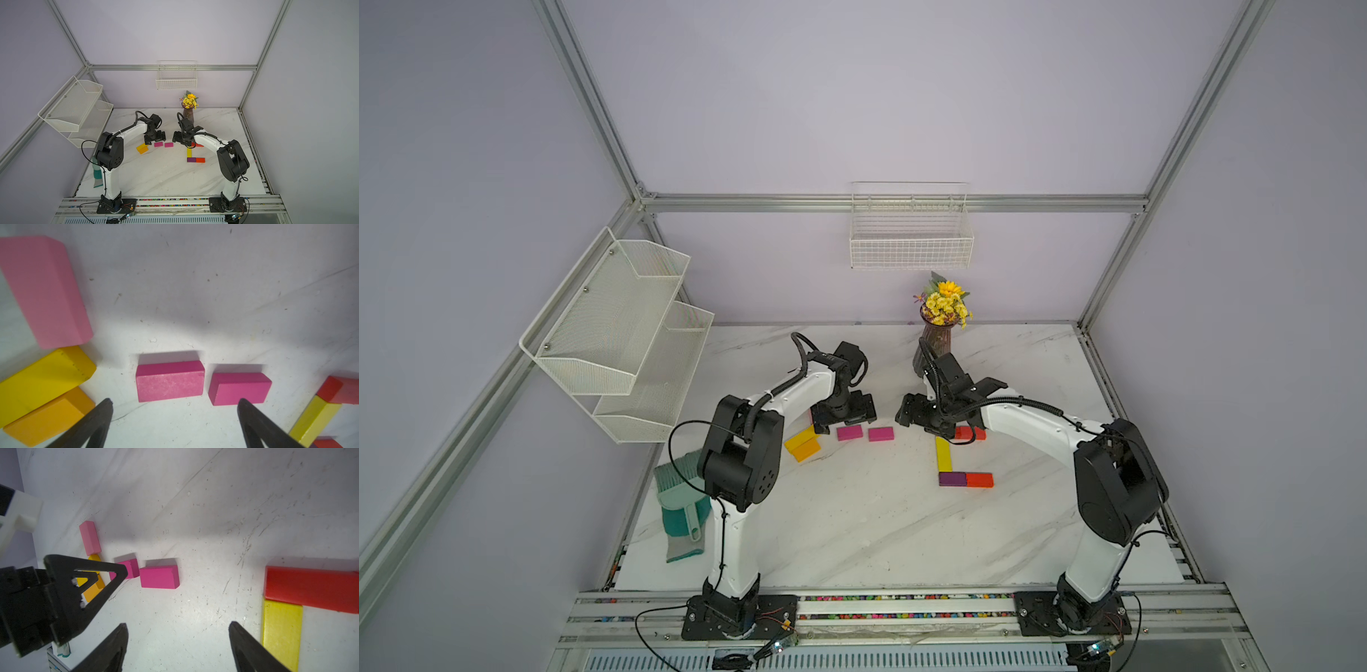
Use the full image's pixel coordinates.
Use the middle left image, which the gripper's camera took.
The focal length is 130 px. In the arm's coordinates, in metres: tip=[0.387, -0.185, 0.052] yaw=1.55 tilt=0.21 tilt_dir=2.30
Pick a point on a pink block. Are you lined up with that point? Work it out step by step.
Pink block: pixel (44, 291)
Where the gripper would land: (173, 387)
Gap right in the image ≈ -0.076 m
Gap up in the image ≈ 0.077 m
Image right, in the arm's axes = (cos(yaw), sin(yaw)) = (cos(1.55), sin(1.55)) = (0.021, 1.000)
Image up, in the arm's axes = (-sin(yaw), cos(yaw)) = (-1.000, 0.021)
Move = gap right * image right + gap up * image up = -0.076 * (0.021, 1.000) + 0.077 * (-1.000, 0.021) = (-0.079, -0.074) m
Target = tip + move = (0.387, -0.185) + (-0.079, -0.074) = (0.308, -0.259) m
Length of the move = sqrt((-0.079)^2 + (-0.074)^2) = 0.108 m
Lined up (within 0.02 m)? 0.108 >= 0.02, so no
